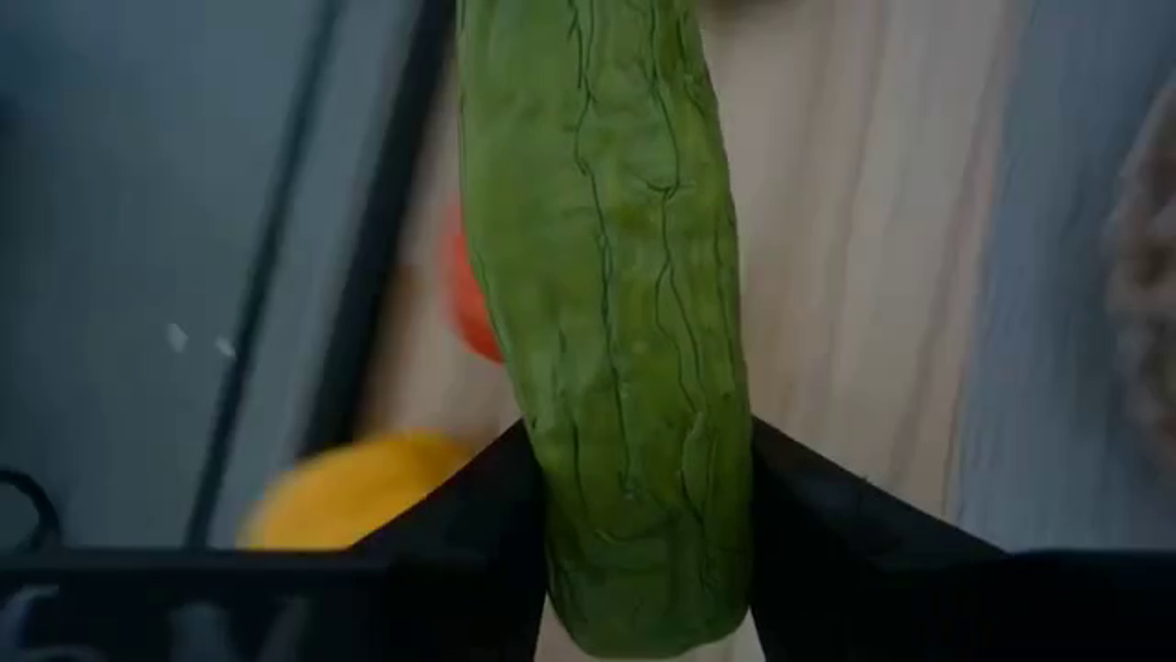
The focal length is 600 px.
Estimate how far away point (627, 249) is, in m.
0.09
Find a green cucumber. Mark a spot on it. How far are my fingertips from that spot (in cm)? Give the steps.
Where the fingertips would meet: pixel (648, 440), depth ≈ 11.0 cm
Green cucumber: pixel (598, 208), depth ≈ 8.6 cm
Ahead = object depth - fingertip depth = 8.6 - 11.0 = -2.4 cm
Right of the fingertips ≈ -0.9 cm
Down from the fingertips ≈ -3.7 cm
Total distance = sqrt(ahead^2 + right^2 + down^2) = sqrt((-2.4)^2 + (-0.9)^2 + (-3.7)^2) = 4.5 cm
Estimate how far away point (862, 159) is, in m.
0.22
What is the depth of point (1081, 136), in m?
0.20
